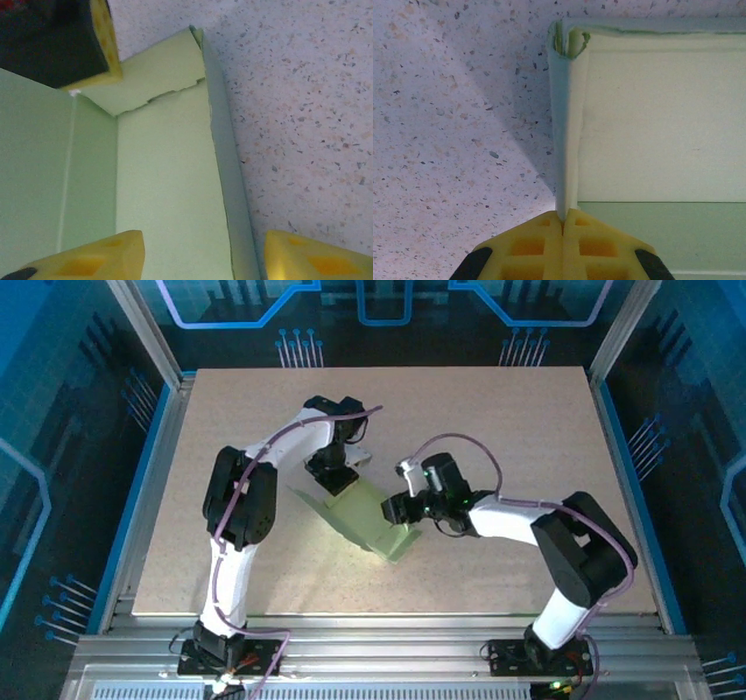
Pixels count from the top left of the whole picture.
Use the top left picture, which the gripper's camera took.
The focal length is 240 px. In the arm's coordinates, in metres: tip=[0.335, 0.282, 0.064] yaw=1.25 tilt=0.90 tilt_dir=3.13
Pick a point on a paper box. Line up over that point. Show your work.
Paper box: at (233, 187)
Spot straight below the gripper: (237, 245)
Error right in the image ≈ 0.005 m
Error up in the image ≈ 0.029 m
Image right, in the arm's axes = (cos(yaw), sin(yaw)) = (cos(1.25), sin(1.25)) = (0.315, 0.949)
Image up, in the arm's axes = (-sin(yaw), cos(yaw)) = (-0.949, 0.315)
Move = error right · image right + error up · image up = 0.005 · (0.315, 0.949) + 0.029 · (-0.949, 0.315) = (-0.026, 0.014) m
Goal = tip + move = (0.335, 0.282) + (-0.026, 0.014) = (0.309, 0.296) m
Length of the move = √((-0.026)² + 0.014²) = 0.030 m
Already lined up (within 0.02 m)? 0.030 ≥ 0.02, so no
